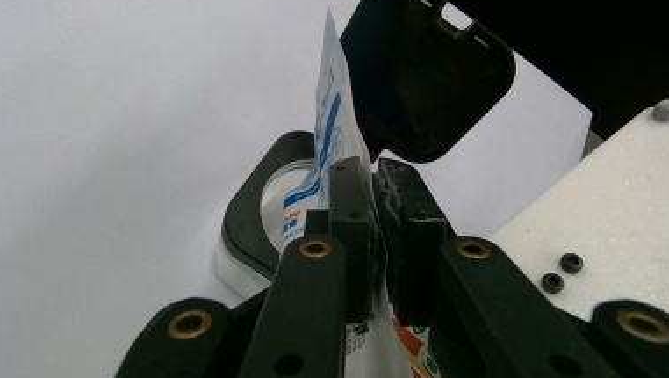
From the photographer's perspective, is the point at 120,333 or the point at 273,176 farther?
the point at 120,333

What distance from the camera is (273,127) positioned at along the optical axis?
0.945ft

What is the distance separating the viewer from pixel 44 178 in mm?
219

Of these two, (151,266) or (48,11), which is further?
(48,11)

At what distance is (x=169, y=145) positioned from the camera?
25.4 centimetres

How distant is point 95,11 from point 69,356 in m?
0.235

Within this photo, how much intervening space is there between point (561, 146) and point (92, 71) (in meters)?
0.432

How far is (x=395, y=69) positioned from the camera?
171 millimetres

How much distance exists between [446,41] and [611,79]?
34.14 inches

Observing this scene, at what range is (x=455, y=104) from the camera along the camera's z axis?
172mm

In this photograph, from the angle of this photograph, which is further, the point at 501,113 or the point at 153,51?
the point at 501,113

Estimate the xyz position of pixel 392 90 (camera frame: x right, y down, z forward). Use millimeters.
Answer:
(27, -46, 178)

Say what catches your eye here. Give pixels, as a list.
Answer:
- thin blue-and-white packet (325, 132)

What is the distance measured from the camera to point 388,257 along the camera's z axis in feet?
0.297

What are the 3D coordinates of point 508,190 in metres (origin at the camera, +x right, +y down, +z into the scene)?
(0.159, 0.002, 0.348)

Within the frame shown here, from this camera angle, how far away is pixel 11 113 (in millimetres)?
227

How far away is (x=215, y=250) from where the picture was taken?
234 mm

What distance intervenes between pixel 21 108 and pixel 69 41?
2.38 inches
